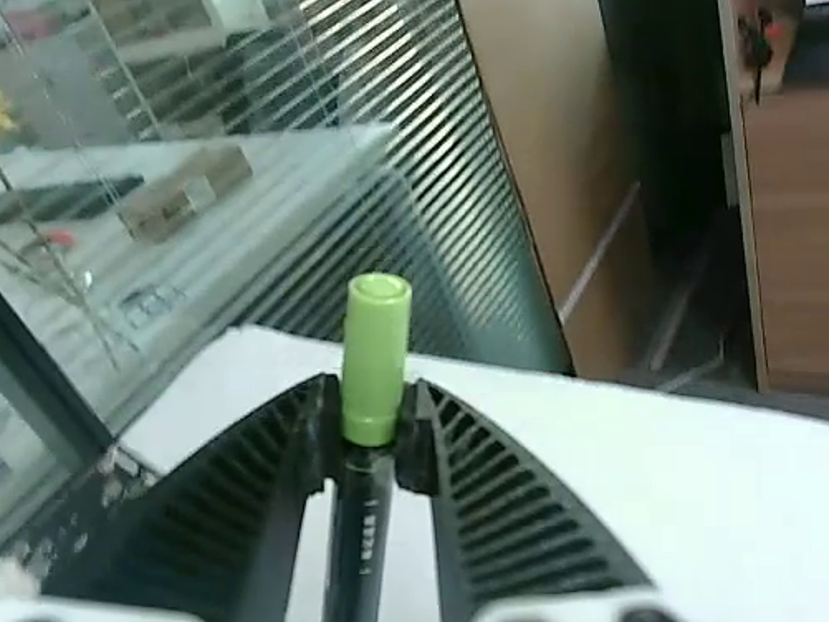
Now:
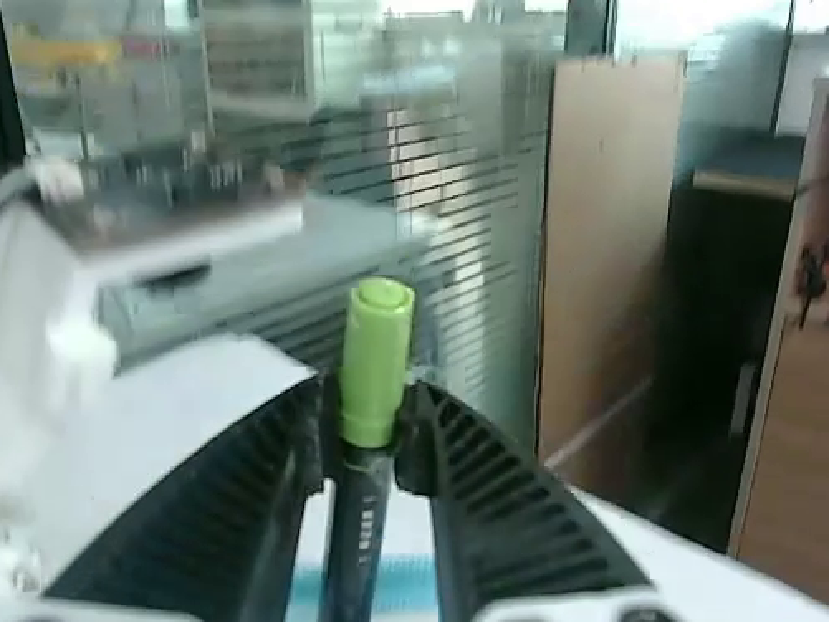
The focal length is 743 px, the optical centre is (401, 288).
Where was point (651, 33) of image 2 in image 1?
out of view
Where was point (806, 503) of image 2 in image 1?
[809, 258]
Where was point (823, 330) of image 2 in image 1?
[780, 96]
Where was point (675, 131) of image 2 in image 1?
out of view
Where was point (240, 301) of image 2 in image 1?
[225, 286]
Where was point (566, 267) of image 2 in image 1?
[519, 118]
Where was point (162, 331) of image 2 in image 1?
[166, 343]
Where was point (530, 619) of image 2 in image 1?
on the gripper
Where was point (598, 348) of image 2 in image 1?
[576, 180]
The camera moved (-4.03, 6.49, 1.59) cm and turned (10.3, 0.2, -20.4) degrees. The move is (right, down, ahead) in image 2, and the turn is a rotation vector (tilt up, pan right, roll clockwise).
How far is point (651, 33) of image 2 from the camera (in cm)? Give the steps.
Same point in image 1: out of view, so can't triangulate
Estimated depth ≈ 143.5 cm
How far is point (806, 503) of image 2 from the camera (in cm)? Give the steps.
Same point in image 1: (809, 258)
Lens distortion: small
With the camera's turn undone = (809, 258) rotated by (-10.3, -0.2, 20.4) degrees = (777, 538)
Disparity in y = 538 - 503 = 35 px
Pixels from centre = 538 - 288 = 250 px
Depth = (focal length * move down - pixels from centre * move ahead) / disparity = (743 * 6.49 - 250 * 1.59) / 35 = (4822.07 - 397.5) / 35 = 4424.57 / 35 = 126.4 cm
